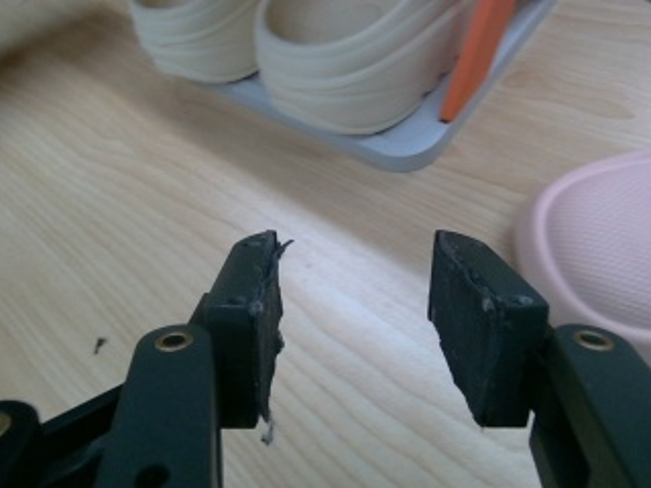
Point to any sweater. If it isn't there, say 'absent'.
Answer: absent
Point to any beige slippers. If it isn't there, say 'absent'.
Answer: (x=318, y=49)
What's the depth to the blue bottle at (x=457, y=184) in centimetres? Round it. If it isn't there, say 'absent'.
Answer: absent
